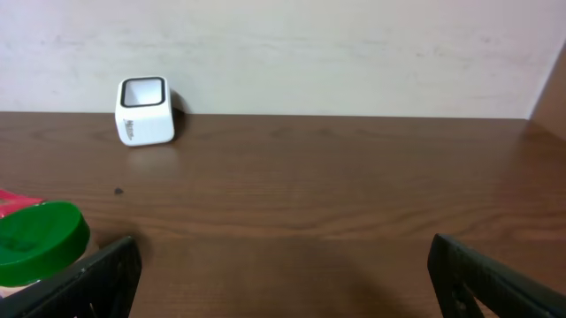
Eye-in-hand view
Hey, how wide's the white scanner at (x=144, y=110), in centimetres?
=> Best guess: 8.5 centimetres.
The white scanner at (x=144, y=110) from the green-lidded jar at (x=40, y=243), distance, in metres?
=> I'd say 0.305 metres.
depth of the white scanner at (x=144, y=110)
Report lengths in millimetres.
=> Maybe 467 millimetres.
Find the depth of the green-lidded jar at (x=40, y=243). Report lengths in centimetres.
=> 20.0 centimetres, roughly.
